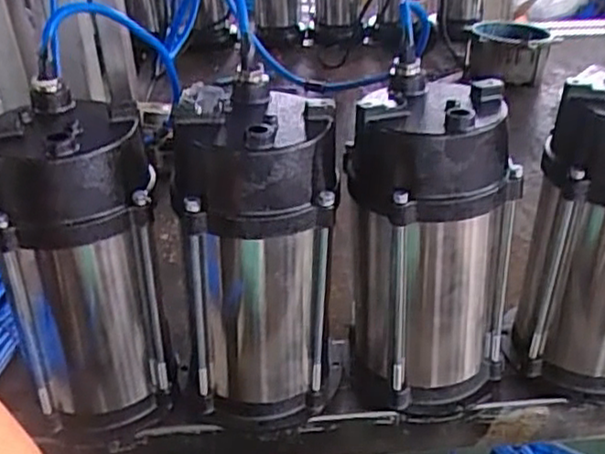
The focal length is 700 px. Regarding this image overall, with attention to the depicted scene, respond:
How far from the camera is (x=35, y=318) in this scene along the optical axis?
0.526 meters

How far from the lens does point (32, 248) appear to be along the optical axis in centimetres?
48.3

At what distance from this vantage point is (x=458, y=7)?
134.2 cm

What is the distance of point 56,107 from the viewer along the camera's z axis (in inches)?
20.15

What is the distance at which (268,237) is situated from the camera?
0.477m

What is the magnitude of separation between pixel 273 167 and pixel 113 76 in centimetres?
68.4

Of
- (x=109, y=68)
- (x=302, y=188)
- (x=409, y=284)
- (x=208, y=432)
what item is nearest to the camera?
(x=302, y=188)

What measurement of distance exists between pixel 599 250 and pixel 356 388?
0.792 feet

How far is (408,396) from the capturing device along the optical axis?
1.880 feet

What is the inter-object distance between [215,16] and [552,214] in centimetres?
89.1

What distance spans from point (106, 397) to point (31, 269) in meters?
0.135

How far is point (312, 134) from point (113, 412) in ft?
0.941

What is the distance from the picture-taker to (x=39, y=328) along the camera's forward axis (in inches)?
20.92

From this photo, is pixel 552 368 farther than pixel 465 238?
Yes

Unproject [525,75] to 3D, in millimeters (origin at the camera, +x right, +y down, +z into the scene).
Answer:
(373, -253, 1148)

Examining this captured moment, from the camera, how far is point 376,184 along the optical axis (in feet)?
1.626

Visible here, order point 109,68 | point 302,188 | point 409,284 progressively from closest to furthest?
point 302,188, point 409,284, point 109,68

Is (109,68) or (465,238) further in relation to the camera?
(109,68)

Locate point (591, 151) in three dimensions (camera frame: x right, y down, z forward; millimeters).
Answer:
(210, -55, 496)

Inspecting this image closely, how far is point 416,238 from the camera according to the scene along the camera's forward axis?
1.644ft

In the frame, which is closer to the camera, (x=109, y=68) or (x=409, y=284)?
(x=409, y=284)

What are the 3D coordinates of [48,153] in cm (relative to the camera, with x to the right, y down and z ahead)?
(-16.2, -4.7, 45.3)

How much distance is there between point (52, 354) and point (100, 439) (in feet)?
0.280
